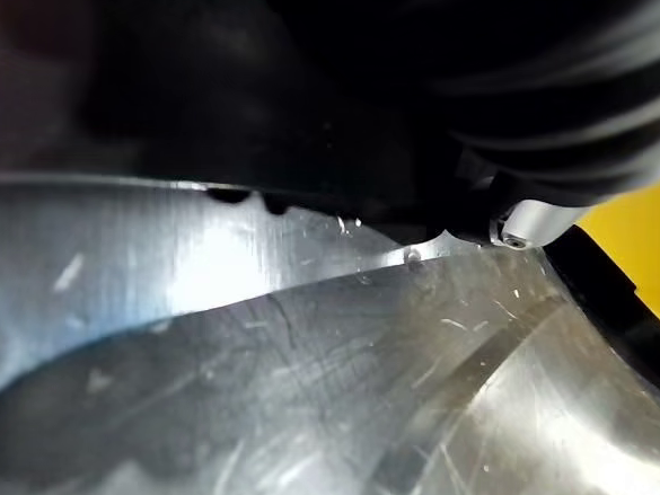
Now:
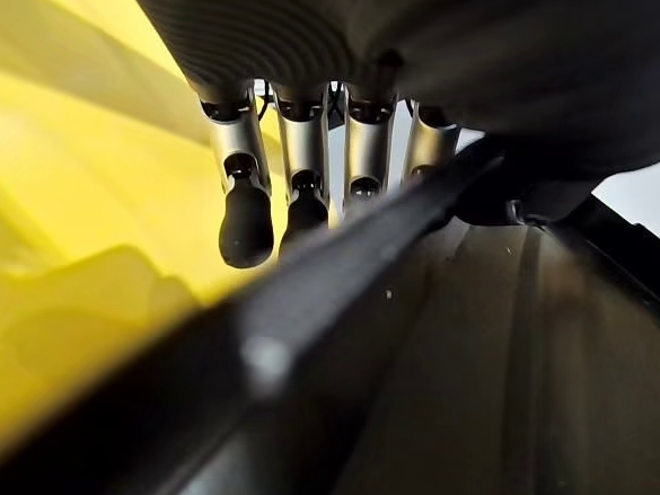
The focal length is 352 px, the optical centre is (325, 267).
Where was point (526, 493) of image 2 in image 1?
on the gripper
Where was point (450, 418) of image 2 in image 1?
on the gripper
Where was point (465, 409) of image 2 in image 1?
on the gripper
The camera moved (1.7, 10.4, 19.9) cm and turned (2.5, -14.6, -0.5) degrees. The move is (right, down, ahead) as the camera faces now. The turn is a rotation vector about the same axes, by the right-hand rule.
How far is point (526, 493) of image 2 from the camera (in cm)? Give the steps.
In image 1: it moves with the camera, so can't triangulate
Depth ≈ 3.7 cm
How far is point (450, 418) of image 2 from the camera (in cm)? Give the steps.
In image 1: it moves with the camera, so can't triangulate
Depth ≈ 3.9 cm
